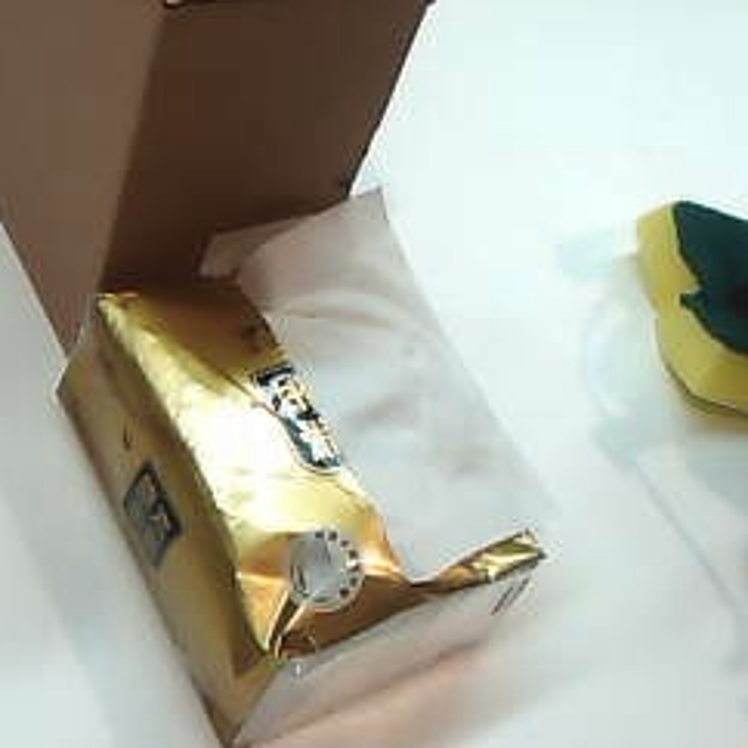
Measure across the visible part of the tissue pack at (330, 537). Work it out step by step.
True size: about 13.7 cm
Edge pixels: (208, 282), (396, 676)
Apparent size = sqrt((396 - 208)^2 + (676 - 282)^2) = 437 px
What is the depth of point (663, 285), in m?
0.595
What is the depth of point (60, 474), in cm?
46.2
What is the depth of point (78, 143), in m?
0.438
